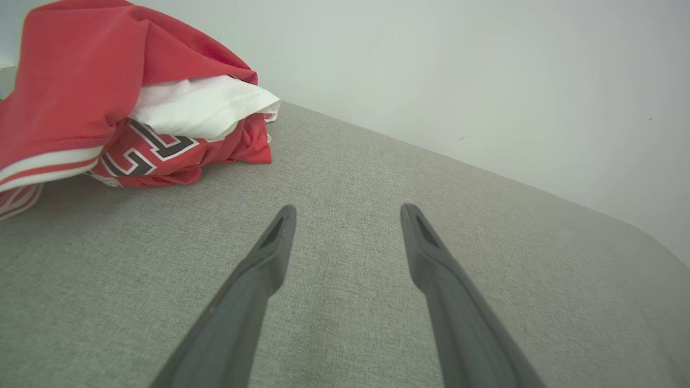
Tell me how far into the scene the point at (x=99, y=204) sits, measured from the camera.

Relative to the camera, the point at (x=99, y=204) sits at a depth of 18.7 centimetres.

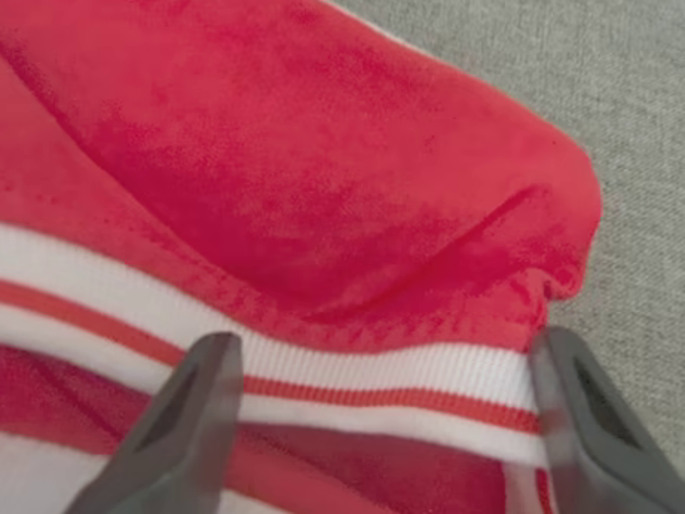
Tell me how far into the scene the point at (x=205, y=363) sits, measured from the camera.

Relative to the camera, the point at (x=205, y=363) sits at a depth of 10.1 centimetres.

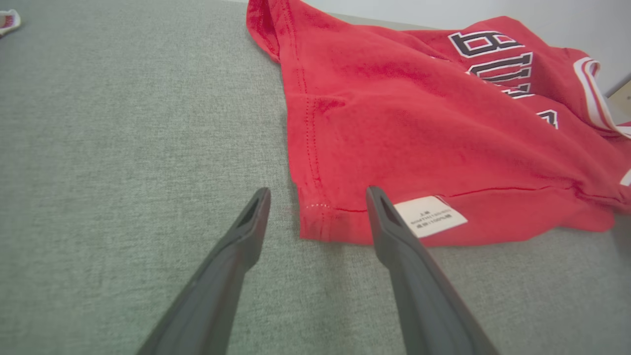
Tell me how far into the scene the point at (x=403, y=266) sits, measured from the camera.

Relative to the camera, the point at (x=403, y=266) sits at a depth of 7.1 centimetres.

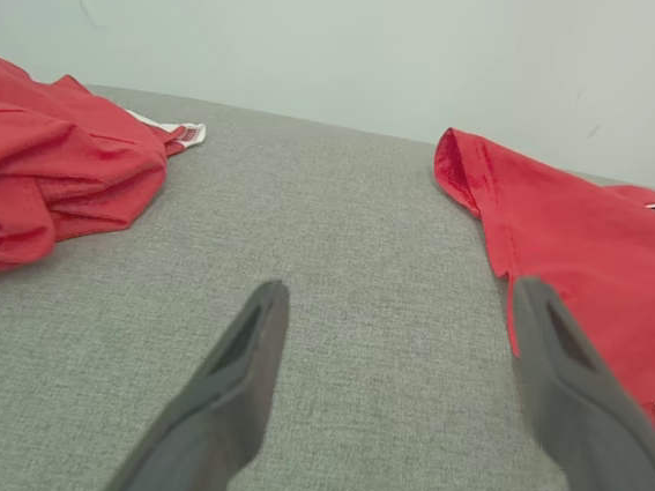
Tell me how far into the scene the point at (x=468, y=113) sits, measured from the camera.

Relative to the camera, the point at (x=468, y=113) sits at a depth of 63.6 centimetres.

